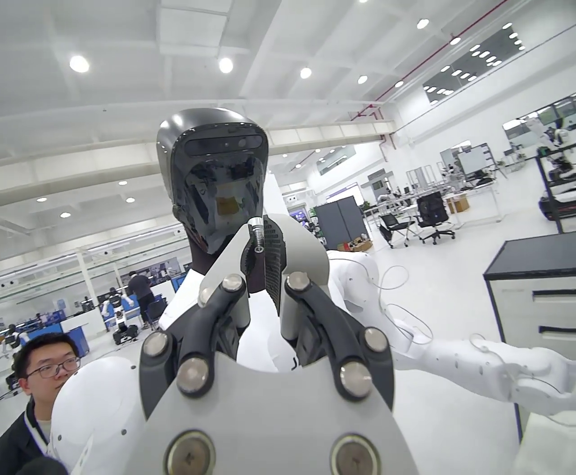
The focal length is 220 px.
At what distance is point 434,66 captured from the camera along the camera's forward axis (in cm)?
546.0

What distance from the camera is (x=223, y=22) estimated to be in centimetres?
312.0

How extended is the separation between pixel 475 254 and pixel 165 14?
5579 mm

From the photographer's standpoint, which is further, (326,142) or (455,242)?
(326,142)

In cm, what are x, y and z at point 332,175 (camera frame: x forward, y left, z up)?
(692.4, -181.1, 172.7)

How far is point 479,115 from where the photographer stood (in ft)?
17.131

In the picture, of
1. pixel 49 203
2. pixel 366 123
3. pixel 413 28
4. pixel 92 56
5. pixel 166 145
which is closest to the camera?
pixel 166 145

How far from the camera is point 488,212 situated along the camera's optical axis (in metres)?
4.104

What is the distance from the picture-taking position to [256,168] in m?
0.336

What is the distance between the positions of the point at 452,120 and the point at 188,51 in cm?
692.8

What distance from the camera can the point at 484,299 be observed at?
6.630 feet

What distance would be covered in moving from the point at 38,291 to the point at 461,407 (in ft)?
27.833

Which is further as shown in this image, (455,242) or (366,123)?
(366,123)

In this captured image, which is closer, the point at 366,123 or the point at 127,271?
the point at 127,271

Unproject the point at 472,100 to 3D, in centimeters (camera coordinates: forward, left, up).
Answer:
(526.3, -532.5, 344.9)

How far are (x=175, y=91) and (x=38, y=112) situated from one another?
2265mm

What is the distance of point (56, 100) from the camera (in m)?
3.333

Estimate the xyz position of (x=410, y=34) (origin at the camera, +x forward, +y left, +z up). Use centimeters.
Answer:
(430.4, -297.5, 426.8)

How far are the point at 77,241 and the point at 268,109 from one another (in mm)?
6241

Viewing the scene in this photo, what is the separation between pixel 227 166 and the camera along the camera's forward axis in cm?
30.5

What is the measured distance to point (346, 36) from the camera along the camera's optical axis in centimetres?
398.0

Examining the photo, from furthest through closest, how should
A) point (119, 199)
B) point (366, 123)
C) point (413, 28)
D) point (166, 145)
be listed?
1. point (366, 123)
2. point (119, 199)
3. point (413, 28)
4. point (166, 145)

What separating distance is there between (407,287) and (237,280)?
360.4 cm
